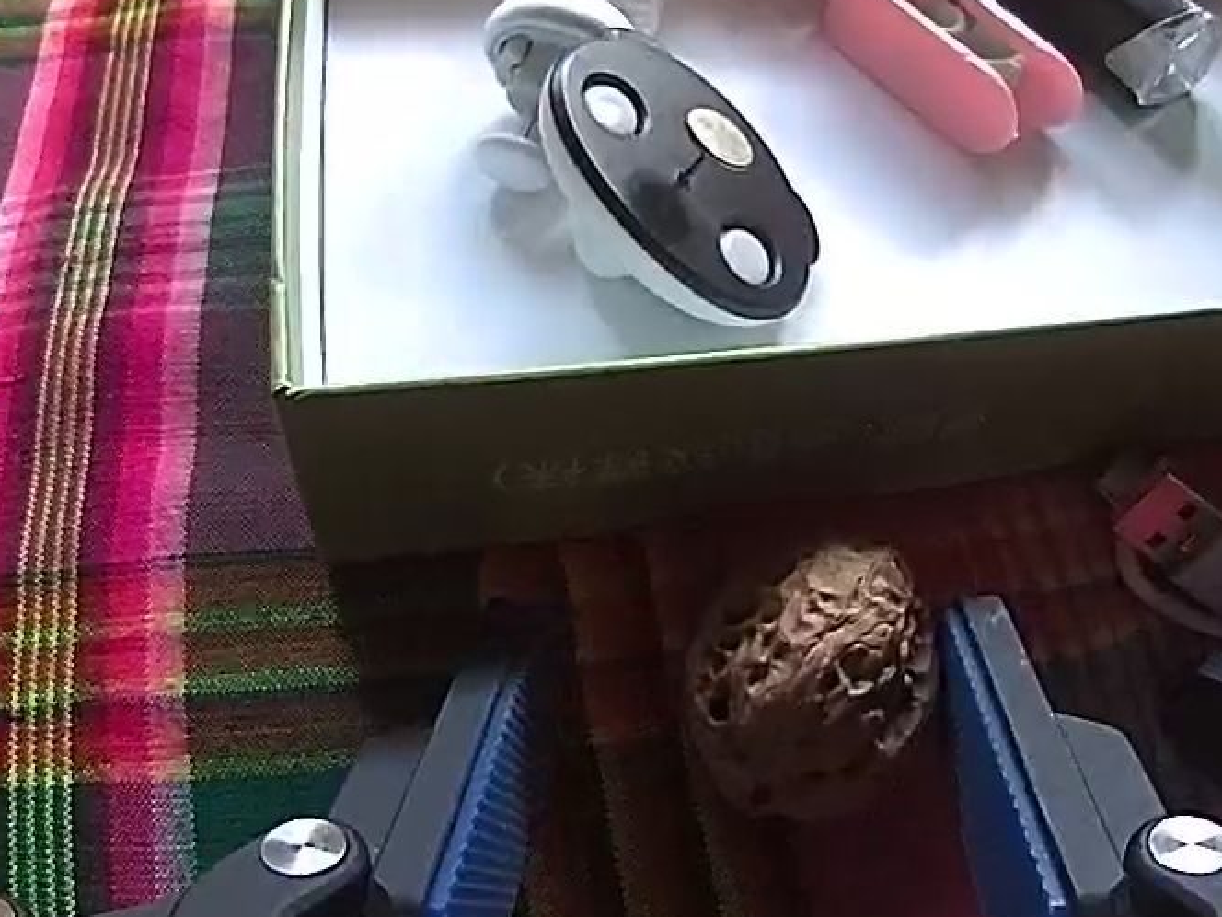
The walnut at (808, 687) doesn't move. Which way, right or left, does the box at (521, 429) need to travel in the image to reach it?

right

Is the walnut under 0.01 m across? Reply YES or NO.

NO

in the photo, does the box at (521, 429) have to go down or up to get to the walnut?

down

